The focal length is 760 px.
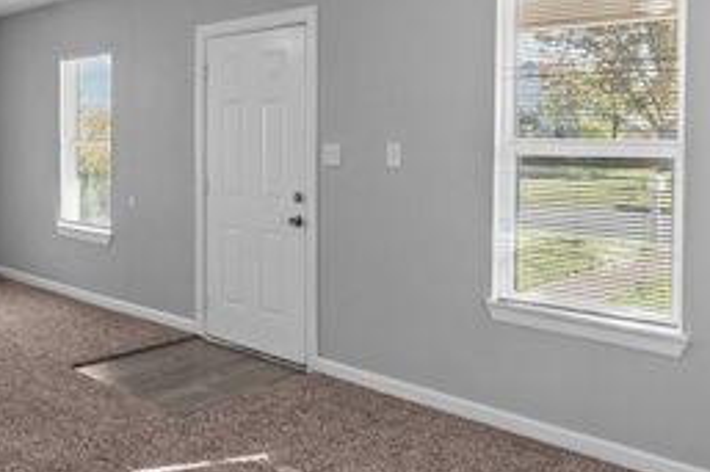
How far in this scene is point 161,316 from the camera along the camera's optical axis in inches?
214

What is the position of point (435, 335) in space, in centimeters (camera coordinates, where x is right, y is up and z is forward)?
(37, -47, 392)

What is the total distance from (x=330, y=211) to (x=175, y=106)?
62.8 inches

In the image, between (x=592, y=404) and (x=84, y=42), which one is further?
(x=84, y=42)

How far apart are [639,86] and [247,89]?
237cm

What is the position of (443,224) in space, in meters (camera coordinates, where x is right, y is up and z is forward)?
(0.41, 0.07, 3.83)

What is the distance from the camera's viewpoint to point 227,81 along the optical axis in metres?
4.77

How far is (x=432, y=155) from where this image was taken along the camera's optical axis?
3.83 m

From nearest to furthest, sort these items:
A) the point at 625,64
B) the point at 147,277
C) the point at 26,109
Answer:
the point at 625,64
the point at 147,277
the point at 26,109

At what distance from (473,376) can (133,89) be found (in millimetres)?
3257

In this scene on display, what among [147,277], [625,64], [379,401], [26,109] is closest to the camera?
[625,64]

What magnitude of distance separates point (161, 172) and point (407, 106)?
86.7 inches

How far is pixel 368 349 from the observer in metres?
4.22

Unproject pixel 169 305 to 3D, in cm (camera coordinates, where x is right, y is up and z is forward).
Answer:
(-134, -47, 538)

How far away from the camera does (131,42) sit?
5407 millimetres

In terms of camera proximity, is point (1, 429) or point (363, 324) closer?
point (1, 429)

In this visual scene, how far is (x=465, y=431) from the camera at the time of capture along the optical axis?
3.68 meters

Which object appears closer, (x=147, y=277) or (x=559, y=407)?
(x=559, y=407)

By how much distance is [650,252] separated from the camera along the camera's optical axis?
3274 millimetres

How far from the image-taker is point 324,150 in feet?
14.0

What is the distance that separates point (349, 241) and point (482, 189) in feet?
2.90

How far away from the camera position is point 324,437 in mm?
3553

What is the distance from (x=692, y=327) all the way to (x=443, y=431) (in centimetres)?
117
